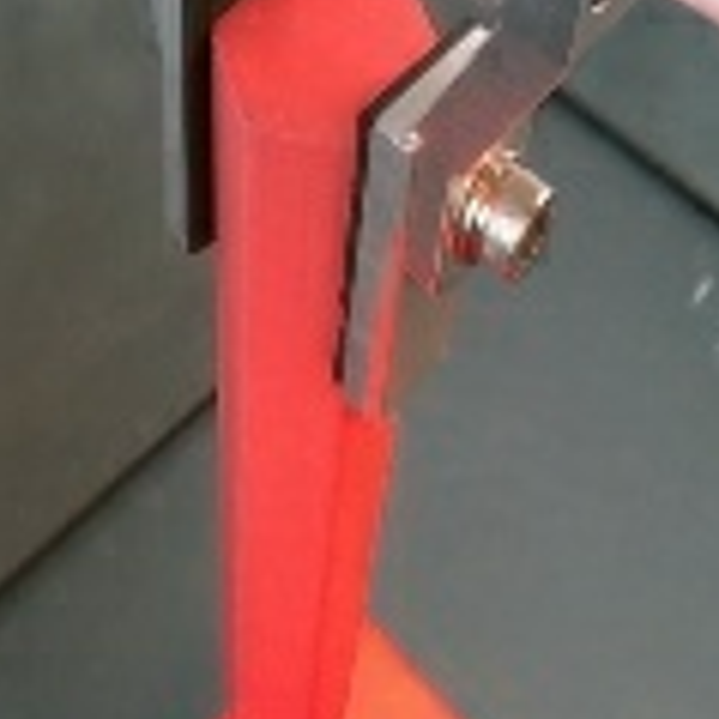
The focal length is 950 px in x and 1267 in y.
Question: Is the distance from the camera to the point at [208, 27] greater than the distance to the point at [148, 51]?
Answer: No.

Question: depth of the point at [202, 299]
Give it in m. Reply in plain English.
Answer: 0.395 m.

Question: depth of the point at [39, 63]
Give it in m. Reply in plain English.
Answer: I'd say 0.349 m.

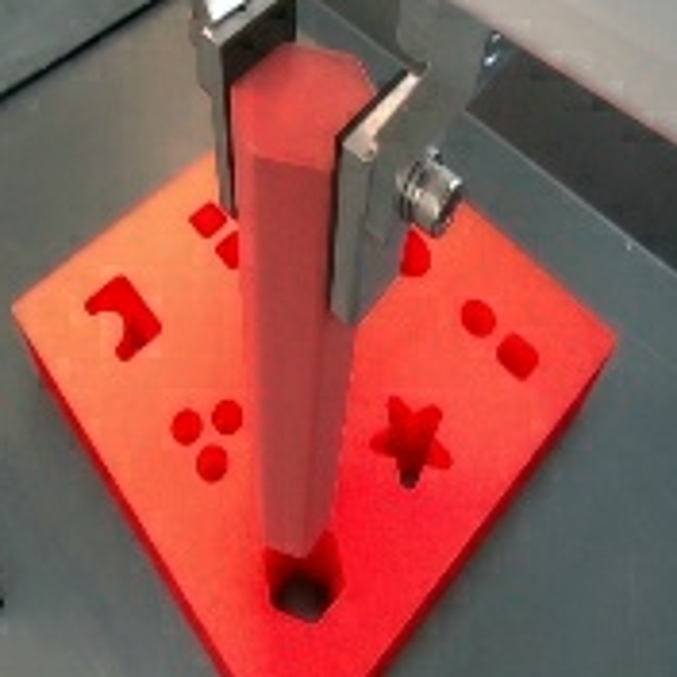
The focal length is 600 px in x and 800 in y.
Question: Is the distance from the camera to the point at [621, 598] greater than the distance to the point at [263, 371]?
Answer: Yes.

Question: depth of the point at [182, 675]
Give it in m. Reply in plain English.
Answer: 0.276 m.

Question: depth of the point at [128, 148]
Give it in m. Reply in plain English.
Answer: I'd say 0.443 m.

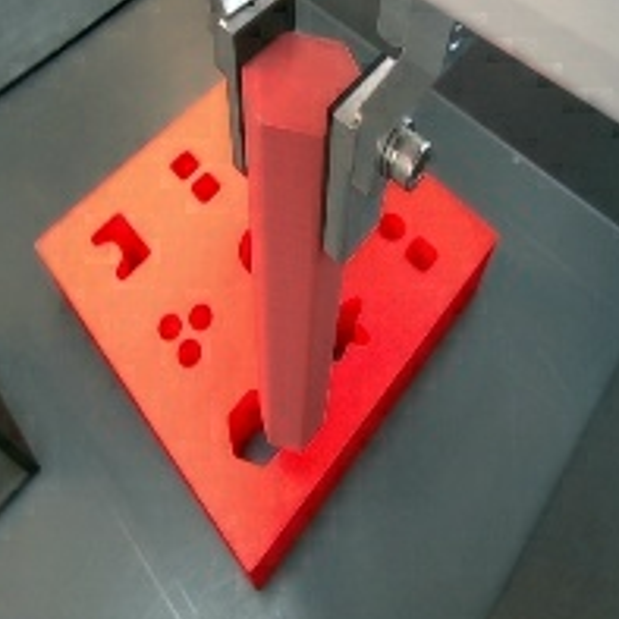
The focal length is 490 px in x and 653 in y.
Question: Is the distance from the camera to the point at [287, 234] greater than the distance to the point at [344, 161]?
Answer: Yes.

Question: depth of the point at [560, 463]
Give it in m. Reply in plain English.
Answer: 0.328 m.

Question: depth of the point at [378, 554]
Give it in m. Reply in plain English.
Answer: I'd say 0.303 m.

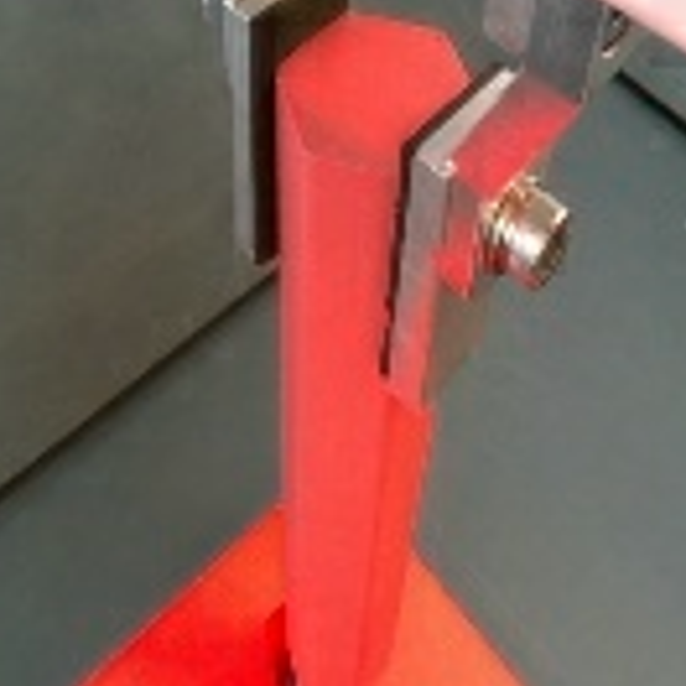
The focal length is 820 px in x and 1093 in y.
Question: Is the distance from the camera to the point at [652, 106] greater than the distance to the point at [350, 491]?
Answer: Yes.

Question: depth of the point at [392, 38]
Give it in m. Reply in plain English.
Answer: 0.143 m.

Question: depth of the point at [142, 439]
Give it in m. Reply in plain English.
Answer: I'd say 0.363 m.

